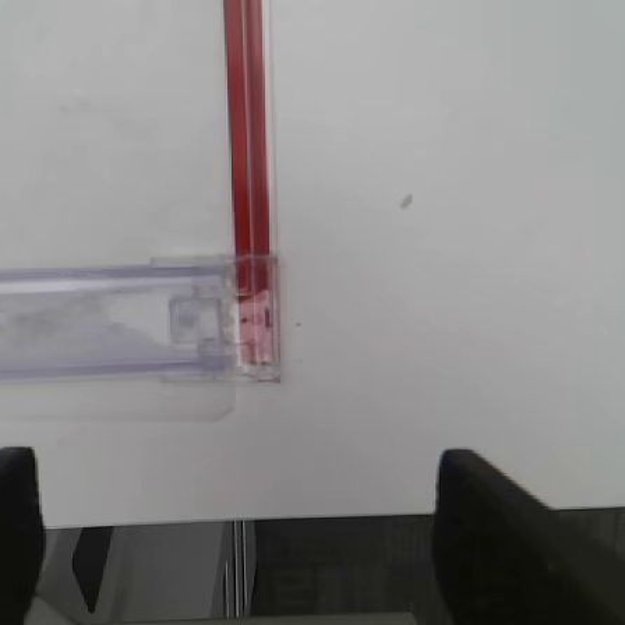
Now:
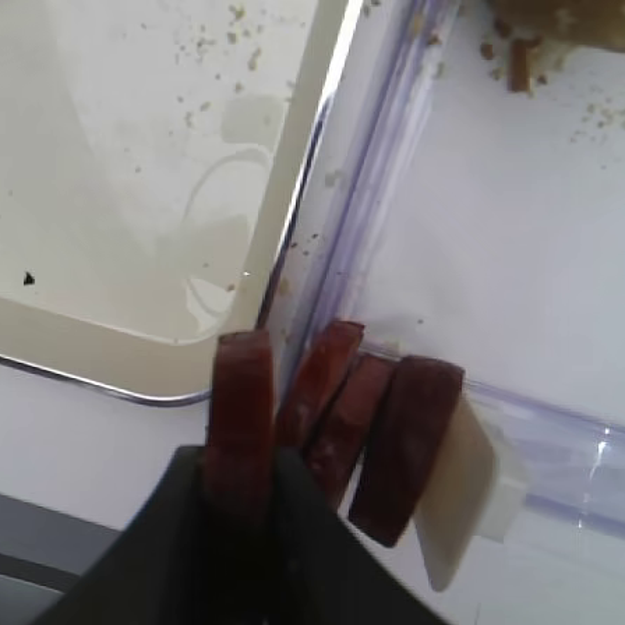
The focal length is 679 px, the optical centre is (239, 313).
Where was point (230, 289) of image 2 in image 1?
out of view
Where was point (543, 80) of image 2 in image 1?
out of view
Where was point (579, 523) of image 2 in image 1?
[38, 380]
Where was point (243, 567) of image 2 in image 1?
moved
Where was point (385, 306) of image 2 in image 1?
out of view
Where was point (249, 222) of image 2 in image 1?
out of view
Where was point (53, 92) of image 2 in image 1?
out of view
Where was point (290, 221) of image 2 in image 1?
out of view
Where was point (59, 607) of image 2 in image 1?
on the gripper
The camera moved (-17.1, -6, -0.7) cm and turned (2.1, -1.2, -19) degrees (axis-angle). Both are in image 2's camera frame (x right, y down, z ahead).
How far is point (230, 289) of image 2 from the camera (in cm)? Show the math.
Same point in image 1: out of view, so can't triangulate
Estimated depth ≈ 20.8 cm
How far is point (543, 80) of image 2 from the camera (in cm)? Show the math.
Same point in image 1: out of view, so can't triangulate
Estimated depth ≈ 18.6 cm
